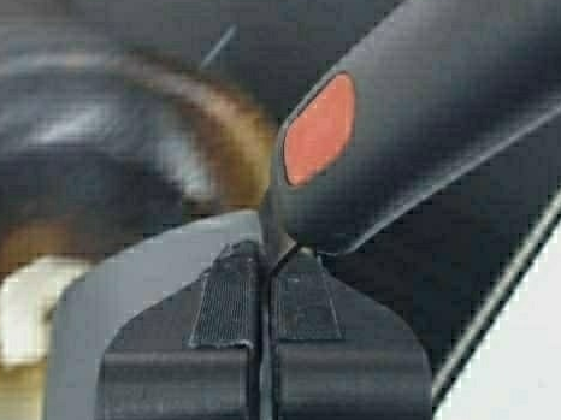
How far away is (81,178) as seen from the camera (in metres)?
0.299

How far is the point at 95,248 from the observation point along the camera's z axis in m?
0.288

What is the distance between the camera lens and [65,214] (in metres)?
0.294

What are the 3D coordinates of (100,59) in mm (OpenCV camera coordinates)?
(-68, -57, 294)

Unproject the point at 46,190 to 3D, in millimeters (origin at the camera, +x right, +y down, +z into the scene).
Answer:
(-90, -7, 297)

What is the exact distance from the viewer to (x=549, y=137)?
0.861 ft

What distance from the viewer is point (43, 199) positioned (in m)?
0.296

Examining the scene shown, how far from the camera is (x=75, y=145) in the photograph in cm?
30.0

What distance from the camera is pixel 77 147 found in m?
0.300

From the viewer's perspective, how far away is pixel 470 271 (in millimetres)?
258

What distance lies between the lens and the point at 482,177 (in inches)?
9.70

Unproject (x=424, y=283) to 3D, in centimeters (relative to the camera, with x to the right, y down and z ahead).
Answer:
(4.7, 2.4, 25.1)
